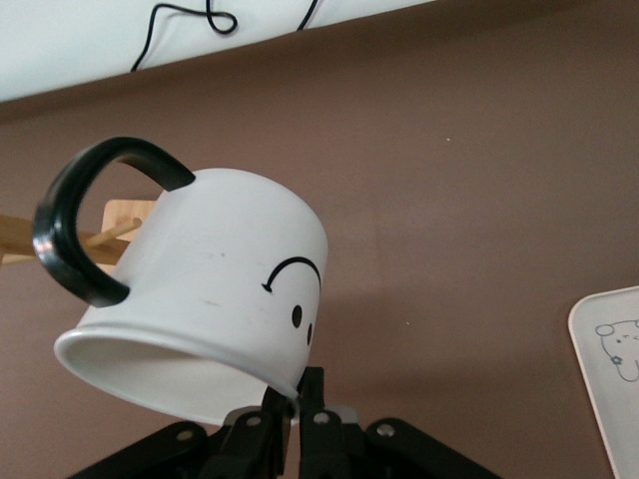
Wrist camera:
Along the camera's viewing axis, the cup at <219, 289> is 0.120 m out.
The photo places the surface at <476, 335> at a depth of 0.445 m.
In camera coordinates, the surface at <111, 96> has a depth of 0.583 m.
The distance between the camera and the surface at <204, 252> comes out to 0.127 m.
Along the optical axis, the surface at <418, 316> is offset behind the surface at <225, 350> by 0.348 m.
